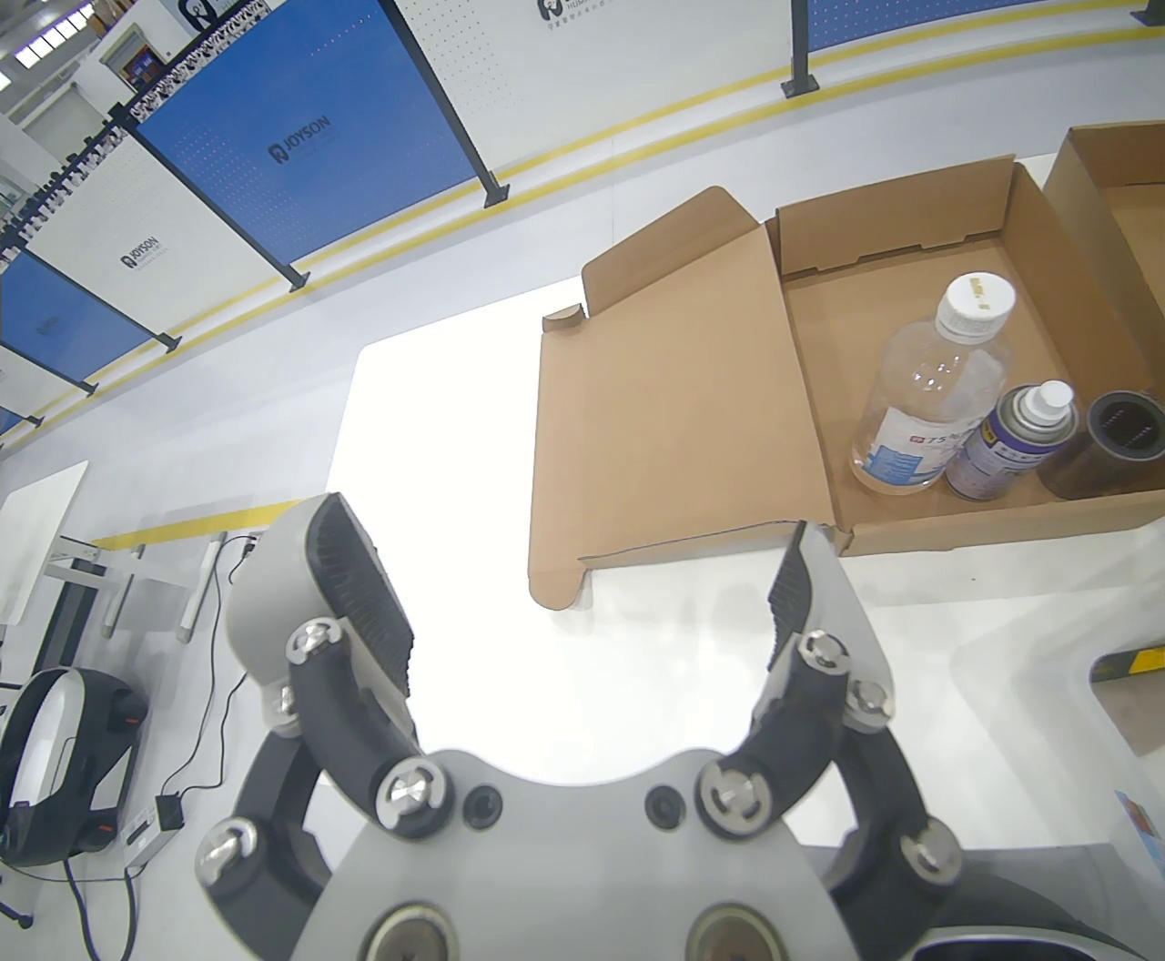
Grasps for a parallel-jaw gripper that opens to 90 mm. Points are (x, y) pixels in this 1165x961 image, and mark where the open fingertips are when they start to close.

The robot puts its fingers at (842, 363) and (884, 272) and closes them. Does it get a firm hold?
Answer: No

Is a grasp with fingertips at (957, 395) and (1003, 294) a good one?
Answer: Yes

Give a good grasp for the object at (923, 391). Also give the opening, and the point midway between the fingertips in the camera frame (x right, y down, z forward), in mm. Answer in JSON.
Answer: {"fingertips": [[888, 334], [1023, 369]], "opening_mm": 65, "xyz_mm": [198, -78, 216]}

